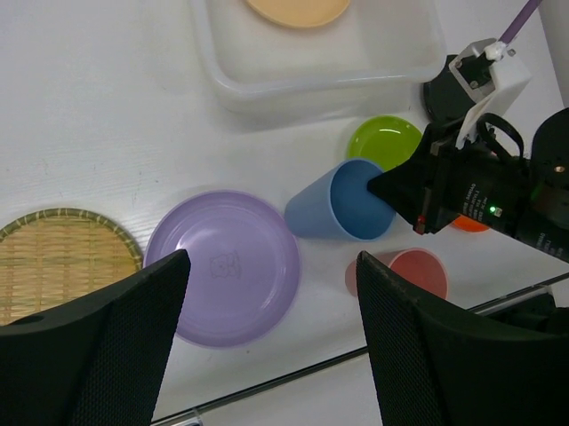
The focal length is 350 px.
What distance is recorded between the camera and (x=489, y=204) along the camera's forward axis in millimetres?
271

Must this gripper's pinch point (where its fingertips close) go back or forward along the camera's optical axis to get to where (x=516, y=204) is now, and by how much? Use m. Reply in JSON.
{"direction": "forward", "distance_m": 0.106}

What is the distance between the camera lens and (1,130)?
1.341 feet

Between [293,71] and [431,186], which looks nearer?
[431,186]

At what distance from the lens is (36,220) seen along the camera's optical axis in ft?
1.30

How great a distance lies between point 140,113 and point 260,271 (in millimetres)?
262

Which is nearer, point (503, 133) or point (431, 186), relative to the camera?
point (431, 186)

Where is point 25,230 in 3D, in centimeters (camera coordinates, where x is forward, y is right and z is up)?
(39.3, -29.5, -1.6)

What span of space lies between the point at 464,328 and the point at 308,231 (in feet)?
1.21

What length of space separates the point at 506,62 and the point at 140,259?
41.1cm

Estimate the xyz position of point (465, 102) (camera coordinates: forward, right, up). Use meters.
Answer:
(0.599, 0.313, 0.197)

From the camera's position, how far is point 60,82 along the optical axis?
431 millimetres

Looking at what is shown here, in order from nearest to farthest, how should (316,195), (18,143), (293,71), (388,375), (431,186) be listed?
(388,375), (431,186), (316,195), (18,143), (293,71)

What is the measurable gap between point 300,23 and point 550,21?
1.768ft

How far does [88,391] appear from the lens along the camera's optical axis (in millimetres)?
75

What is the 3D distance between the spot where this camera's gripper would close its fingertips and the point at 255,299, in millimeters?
334

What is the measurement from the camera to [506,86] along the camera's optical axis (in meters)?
0.24

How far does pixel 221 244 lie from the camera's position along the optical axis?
18.27 inches

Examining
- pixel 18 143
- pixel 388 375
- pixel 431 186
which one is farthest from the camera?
pixel 18 143

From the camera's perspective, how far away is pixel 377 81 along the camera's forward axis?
412 millimetres

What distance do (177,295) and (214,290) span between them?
331 mm

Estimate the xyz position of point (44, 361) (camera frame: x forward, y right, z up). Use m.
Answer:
(0.061, -0.042, -0.026)

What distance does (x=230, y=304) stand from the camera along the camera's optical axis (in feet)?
1.51

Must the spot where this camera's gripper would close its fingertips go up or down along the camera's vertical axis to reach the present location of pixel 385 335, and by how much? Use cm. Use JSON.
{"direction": "down", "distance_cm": 1.9}

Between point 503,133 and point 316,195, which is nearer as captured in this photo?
point 316,195

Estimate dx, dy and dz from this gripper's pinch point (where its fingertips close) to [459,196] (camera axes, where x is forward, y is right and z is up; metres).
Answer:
(0.140, 0.152, 0.033)

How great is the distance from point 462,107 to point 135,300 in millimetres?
644
